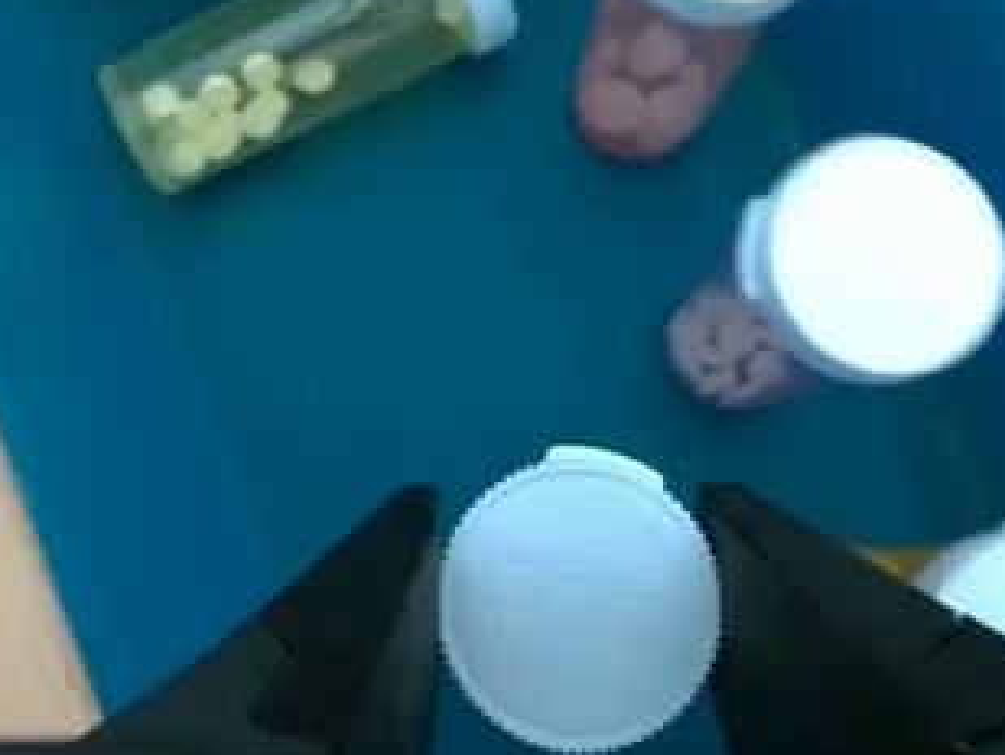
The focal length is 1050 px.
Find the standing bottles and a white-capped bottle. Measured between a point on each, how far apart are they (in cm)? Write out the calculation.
Standing bottles: pixel (870, 258), depth ≈ 10.9 cm
White-capped bottle: pixel (577, 590), depth ≈ 9.7 cm
Gap across the image ≈ 4.5 cm
Depth gap = 10.9 - 9.7 = 1.2 cm
Total distance = √(gap across the image² + depth gap²) = √(4.5² + 1.2²) = 4.7 cm
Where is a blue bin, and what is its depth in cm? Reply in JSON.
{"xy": [1, 242], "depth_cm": 11.8}
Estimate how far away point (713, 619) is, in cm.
9.6
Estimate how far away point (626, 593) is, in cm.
9.7
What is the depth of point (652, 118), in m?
0.160
